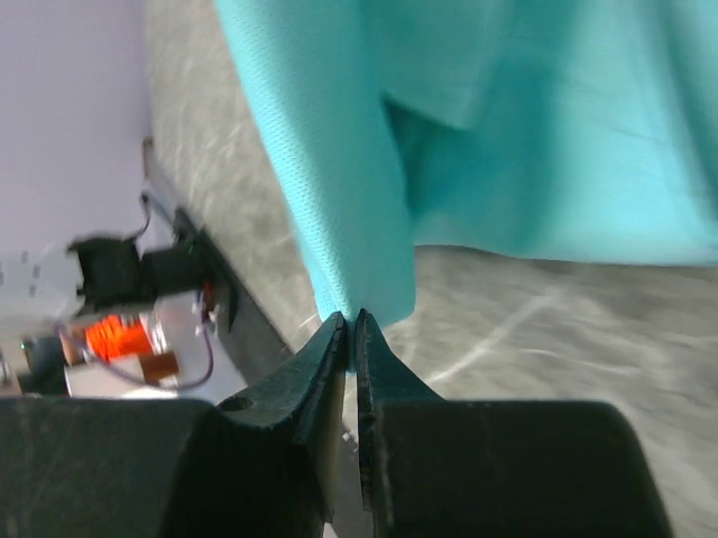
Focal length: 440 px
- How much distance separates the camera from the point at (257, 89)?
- roughly 0.128 m
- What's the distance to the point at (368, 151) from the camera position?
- roughly 0.137 m
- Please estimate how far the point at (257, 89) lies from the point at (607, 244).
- roughly 0.117 m
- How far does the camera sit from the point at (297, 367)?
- roughly 0.094 m
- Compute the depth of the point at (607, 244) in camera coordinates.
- roughly 0.139 m
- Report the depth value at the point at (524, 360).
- roughly 0.189 m
